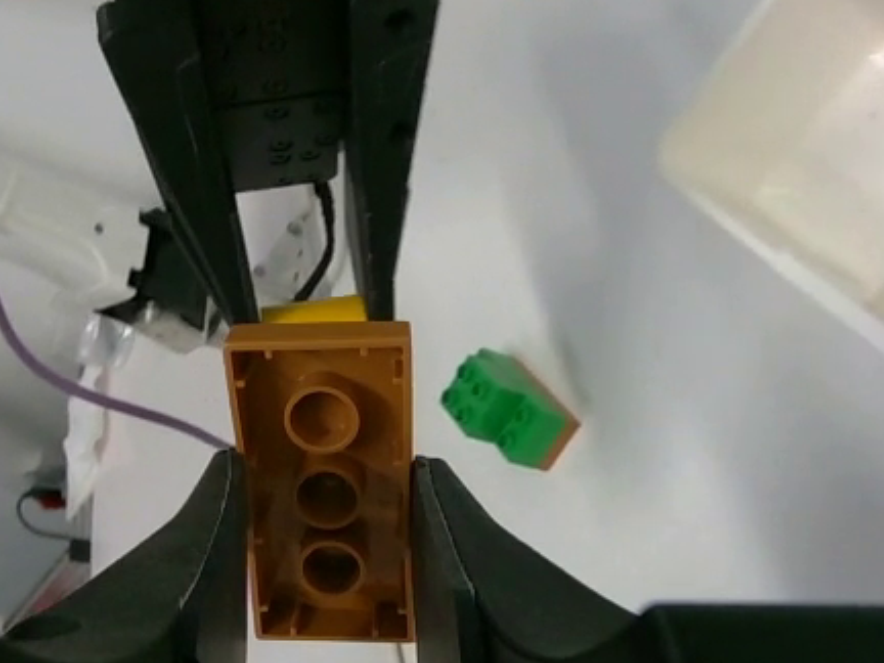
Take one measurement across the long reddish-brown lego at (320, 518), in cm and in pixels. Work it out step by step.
Actual span: about 5.8 cm
Endpoints: (317, 325), (323, 638)
Span in pixels = sqrt((323 - 317)^2 + (638 - 325)^2) = 313 px
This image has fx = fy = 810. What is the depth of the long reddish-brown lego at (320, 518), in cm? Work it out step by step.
Depth = focal length * actual span / span in pixels = 810 * 5.8 / 313 = 15.0 cm
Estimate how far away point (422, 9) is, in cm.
19.1
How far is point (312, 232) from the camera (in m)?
0.672
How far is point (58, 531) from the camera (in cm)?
150.5
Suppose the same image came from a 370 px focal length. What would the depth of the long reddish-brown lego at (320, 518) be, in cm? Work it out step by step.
Depth = focal length * actual span / span in pixels = 370 * 5.8 / 313 = 6.9 cm
